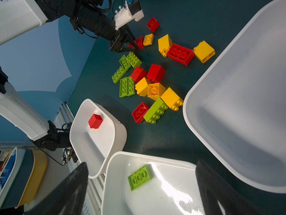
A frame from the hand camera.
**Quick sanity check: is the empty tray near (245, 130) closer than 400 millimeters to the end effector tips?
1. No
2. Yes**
2

